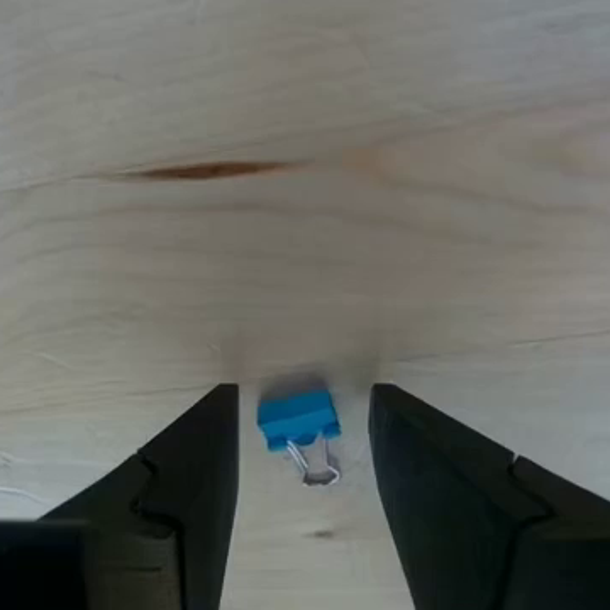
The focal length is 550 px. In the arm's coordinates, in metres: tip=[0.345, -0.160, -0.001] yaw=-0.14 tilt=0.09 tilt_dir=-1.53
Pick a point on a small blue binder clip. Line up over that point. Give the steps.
Small blue binder clip: pixel (295, 417)
Spot straight below the gripper: (287, 394)
Offset right in the image ≈ 0.002 m
Offset up in the image ≈ -0.004 m
Image right, in the arm's axes = (cos(yaw), sin(yaw)) = (cos(-0.14), sin(-0.14)) = (0.990, -0.140)
Image up, in the arm's axes = (-sin(yaw), cos(yaw)) = (0.140, 0.990)
Move = offset right × image right + offset up × image up = 0.002 × (0.990, -0.140) + (-0.004) × (0.140, 0.990) = (0.001, -0.004) m
New position = tip + move = (0.345, -0.160) + (0.001, -0.004) = (0.346, -0.164) m
Distance to move = √(0.001² + (-0.004)²) = 0.004 m
Already lined up (within 0.02 m)? 0.004 < 0.02, so yes
